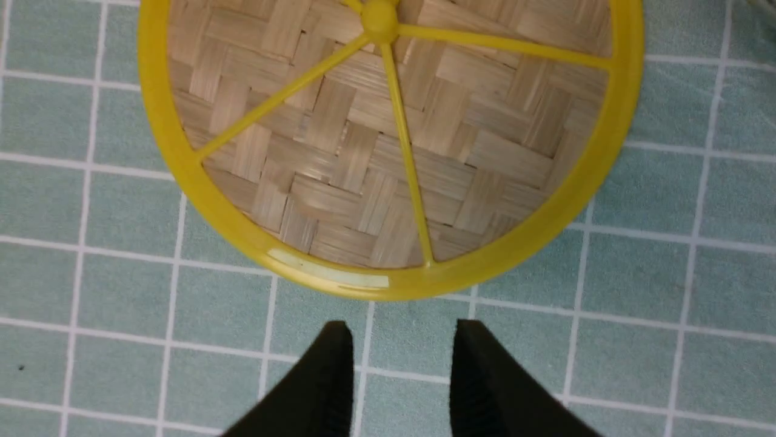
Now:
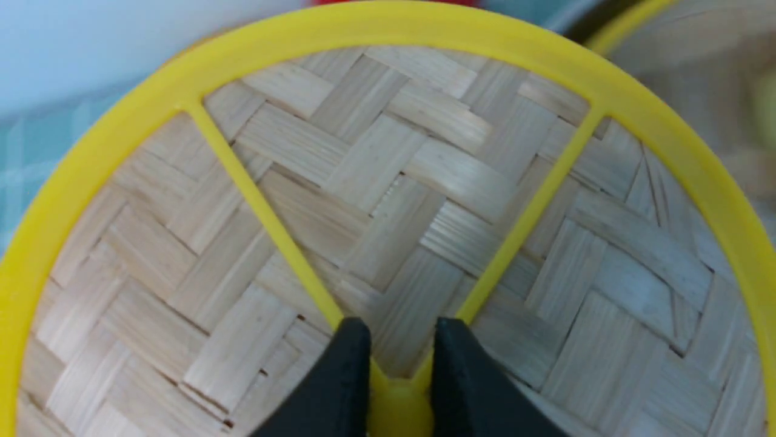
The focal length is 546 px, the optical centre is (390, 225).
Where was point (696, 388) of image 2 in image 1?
out of view
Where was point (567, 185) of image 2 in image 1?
out of view
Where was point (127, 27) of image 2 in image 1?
out of view
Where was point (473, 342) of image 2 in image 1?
on the gripper
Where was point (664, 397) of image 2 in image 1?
out of view
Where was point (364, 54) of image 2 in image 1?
out of view
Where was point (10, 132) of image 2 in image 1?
out of view
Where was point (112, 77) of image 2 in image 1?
out of view
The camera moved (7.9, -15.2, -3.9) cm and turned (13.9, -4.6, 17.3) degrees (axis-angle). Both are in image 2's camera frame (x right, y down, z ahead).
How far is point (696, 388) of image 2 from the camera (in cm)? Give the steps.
Match in image 1: out of view, so can't triangulate
Estimated depth ≈ 13.2 cm
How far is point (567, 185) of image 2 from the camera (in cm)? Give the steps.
Match in image 1: out of view, so can't triangulate
Estimated depth ≈ 14.3 cm
